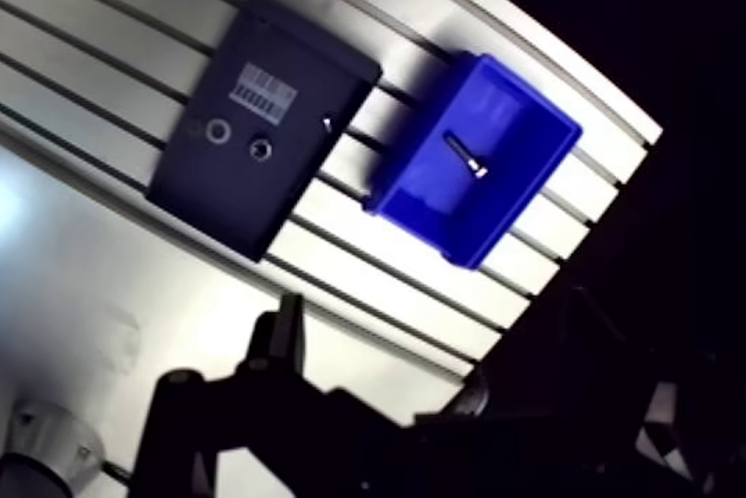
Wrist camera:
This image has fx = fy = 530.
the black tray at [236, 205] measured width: 5 inches
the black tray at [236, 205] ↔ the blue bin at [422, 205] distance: 7 inches
